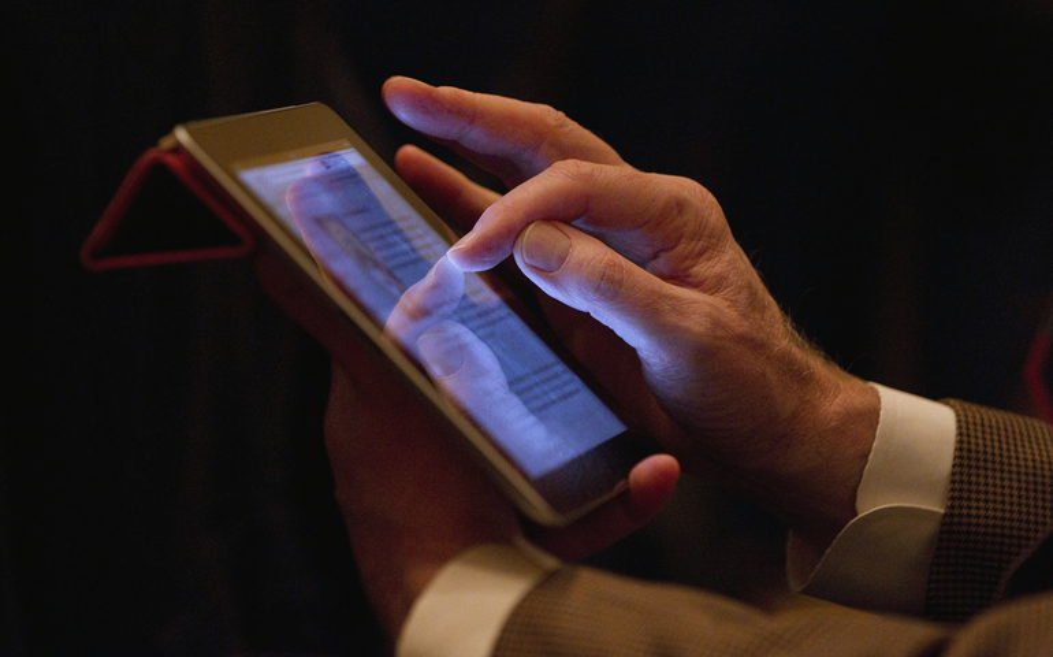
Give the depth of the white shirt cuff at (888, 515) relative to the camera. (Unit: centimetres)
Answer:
41.7 cm.
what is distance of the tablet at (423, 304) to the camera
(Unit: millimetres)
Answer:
352 mm.
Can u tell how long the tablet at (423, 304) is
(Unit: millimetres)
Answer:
178 mm.
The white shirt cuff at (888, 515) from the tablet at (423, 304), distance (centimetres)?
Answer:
20.6 cm.
